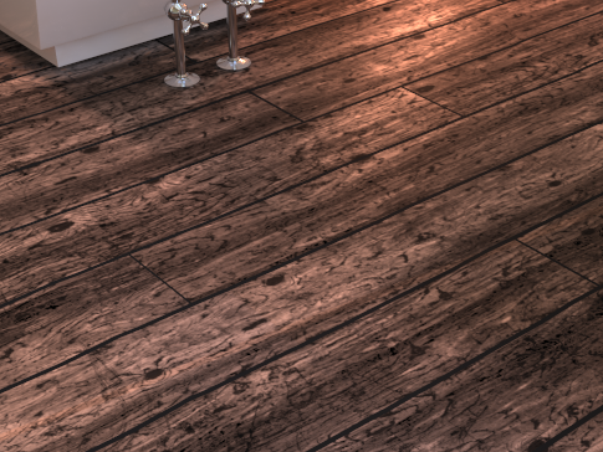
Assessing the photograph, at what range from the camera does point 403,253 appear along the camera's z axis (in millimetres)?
2088

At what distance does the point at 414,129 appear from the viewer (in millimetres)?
2505

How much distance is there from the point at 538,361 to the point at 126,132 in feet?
3.69

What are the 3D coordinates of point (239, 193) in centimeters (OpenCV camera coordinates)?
(-13, -7, 227)

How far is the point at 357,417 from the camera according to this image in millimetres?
1717

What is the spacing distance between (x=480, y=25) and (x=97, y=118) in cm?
110

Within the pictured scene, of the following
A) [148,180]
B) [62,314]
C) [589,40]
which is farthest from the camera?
[589,40]

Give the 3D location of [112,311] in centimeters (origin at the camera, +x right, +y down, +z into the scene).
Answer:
(-33, 15, 194)

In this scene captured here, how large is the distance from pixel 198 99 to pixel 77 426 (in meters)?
1.12

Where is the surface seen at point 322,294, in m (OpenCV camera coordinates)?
(0.04, 0.12, 1.98)

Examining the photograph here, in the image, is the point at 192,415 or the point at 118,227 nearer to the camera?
the point at 192,415

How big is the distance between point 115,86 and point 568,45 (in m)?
1.18

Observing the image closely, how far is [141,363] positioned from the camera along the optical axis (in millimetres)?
1824

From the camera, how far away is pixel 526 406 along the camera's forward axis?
1738mm

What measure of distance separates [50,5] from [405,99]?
2.80 feet

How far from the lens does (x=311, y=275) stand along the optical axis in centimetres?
203

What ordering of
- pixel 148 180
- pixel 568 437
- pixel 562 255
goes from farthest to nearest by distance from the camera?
pixel 148 180, pixel 562 255, pixel 568 437

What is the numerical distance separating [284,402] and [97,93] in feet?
3.89

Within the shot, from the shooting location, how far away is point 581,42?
115 inches

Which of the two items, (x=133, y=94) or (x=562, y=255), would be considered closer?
(x=562, y=255)

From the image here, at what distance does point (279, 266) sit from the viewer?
6.74 ft

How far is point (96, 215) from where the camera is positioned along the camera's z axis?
220cm

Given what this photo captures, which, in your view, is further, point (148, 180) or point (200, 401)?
point (148, 180)
